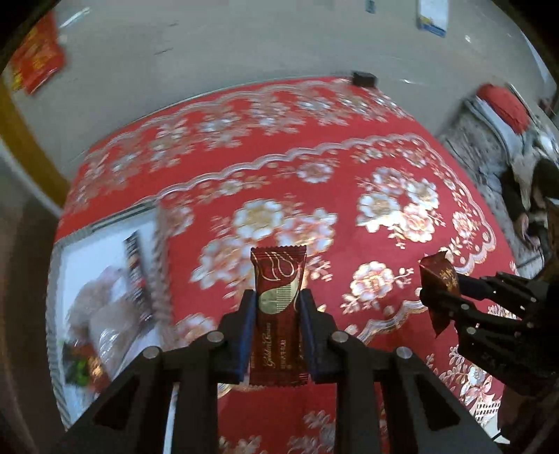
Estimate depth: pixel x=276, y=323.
Maybe 11.2 centimetres.
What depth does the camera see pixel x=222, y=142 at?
32.5 centimetres or so.
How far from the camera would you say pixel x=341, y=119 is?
Roughly 35.4 centimetres from the viewpoint.
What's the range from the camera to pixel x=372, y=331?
Estimated at 19.1 centimetres.
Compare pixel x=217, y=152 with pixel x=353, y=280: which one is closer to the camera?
Looks like pixel x=353, y=280.
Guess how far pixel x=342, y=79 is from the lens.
Estimated at 46.3 centimetres.
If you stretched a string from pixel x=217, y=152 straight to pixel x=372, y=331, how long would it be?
Straight line: 32.6 centimetres.
